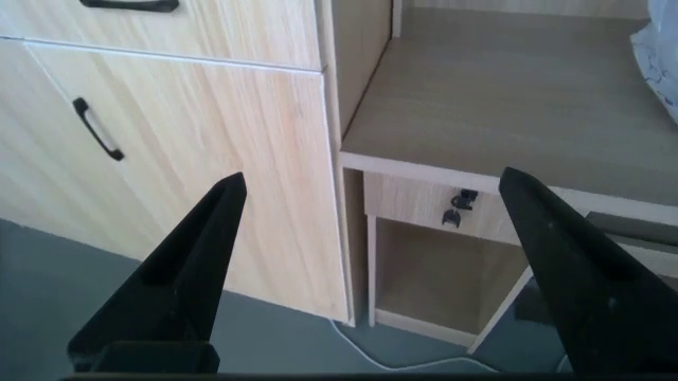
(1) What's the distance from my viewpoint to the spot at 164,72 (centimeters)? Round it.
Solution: I'd estimate 42cm.
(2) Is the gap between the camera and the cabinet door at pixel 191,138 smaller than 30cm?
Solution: No.
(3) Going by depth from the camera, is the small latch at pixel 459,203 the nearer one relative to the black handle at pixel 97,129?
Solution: Yes.
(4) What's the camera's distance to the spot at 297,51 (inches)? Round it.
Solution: That's 14in.
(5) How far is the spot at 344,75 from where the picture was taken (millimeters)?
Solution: Maybe 409mm.
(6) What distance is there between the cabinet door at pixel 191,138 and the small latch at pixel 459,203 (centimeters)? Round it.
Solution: 38cm
